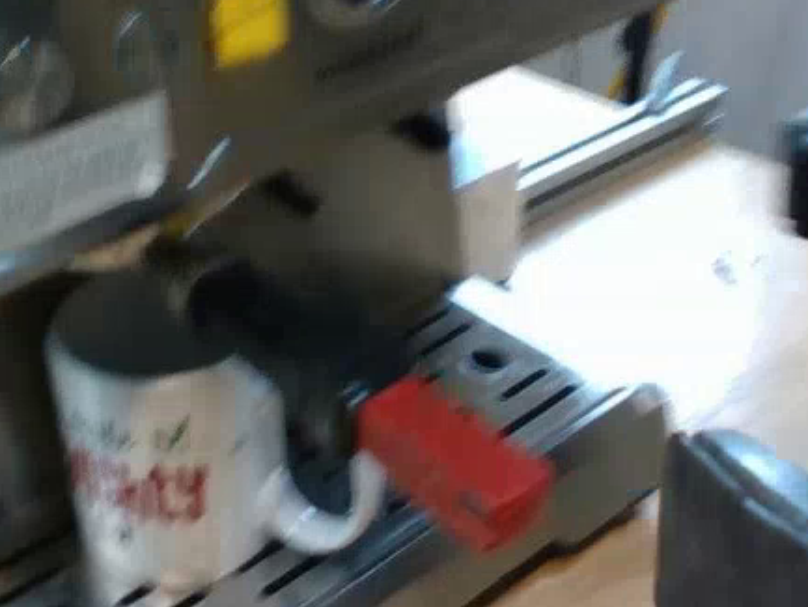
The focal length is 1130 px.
Suppose a robot drags the mug a little to the left. Relative to the image, is that away from the centre or toward the centre? Return JSON.
Answer: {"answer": "away from the centre"}
After a horizontal flip of the picture, would the mug sit further to the left or right than the red-ended holder handle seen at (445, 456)? Return JSON.
Answer: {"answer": "right"}
